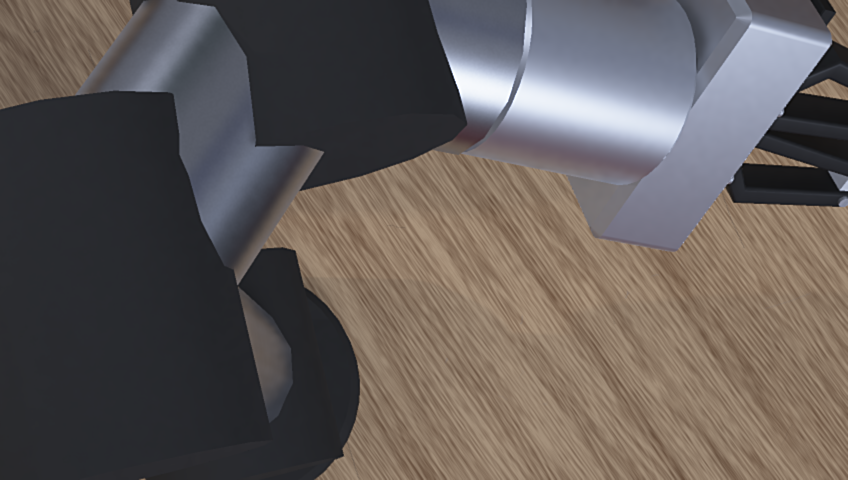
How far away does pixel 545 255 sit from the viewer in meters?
1.017

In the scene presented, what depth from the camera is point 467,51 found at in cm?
58.1

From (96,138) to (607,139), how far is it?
0.192 metres

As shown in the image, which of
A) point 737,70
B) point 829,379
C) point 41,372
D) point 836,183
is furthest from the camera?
point 829,379

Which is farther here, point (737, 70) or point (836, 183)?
point (836, 183)

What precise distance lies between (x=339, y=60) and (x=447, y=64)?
0.162ft

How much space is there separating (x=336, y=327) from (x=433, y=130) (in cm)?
41.0

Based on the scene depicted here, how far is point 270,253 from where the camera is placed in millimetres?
871

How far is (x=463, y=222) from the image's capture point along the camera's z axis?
1.020 metres

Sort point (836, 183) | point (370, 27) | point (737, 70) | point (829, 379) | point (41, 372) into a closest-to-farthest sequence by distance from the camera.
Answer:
point (41, 372)
point (370, 27)
point (737, 70)
point (836, 183)
point (829, 379)

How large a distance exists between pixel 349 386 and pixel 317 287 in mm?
70

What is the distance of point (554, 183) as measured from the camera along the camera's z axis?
102.3 centimetres

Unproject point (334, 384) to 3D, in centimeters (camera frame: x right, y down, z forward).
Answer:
(-4.8, 7.8, 97.2)

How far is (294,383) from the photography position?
0.859 meters

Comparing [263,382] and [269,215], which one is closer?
[269,215]

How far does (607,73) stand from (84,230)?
0.646 feet

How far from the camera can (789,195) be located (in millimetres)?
709

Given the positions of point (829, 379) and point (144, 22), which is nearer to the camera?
point (144, 22)

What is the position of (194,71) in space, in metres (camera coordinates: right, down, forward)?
(-0.068, -0.050, 0.535)

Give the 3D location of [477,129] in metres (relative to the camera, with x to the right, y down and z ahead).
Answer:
(0.018, -0.037, 0.599)

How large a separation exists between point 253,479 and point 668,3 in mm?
375

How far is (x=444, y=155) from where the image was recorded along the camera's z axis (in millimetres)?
1025

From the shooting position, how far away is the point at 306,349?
872 mm
